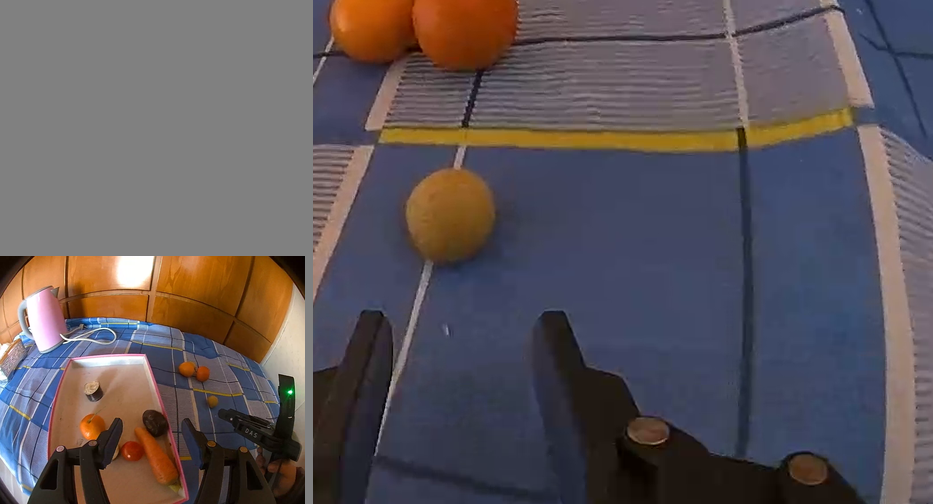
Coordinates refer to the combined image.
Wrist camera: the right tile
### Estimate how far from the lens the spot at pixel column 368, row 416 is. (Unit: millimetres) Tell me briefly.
85 mm from the camera.

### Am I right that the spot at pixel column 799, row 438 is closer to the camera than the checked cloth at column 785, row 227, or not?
yes

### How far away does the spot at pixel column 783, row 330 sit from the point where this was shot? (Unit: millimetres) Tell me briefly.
It's 142 mm away.

